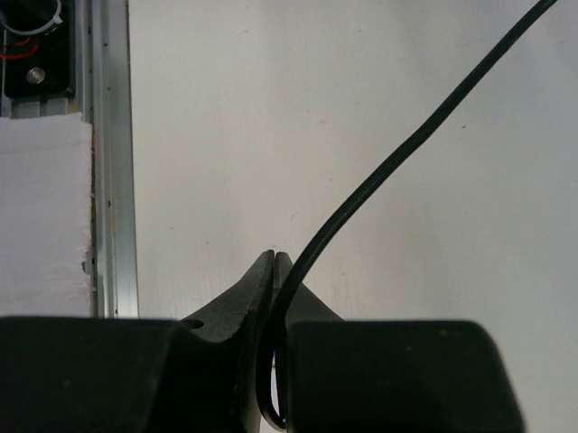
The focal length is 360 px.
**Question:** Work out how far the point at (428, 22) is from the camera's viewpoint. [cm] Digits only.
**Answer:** 41.3

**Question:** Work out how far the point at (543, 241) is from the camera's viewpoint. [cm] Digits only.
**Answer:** 35.2

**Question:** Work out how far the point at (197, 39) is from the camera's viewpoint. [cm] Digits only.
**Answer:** 40.3

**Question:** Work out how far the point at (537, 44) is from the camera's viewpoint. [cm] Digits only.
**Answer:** 40.7

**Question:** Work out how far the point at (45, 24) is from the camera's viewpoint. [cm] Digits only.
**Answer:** 38.4

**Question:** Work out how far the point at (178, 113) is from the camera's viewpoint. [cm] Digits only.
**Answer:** 38.0

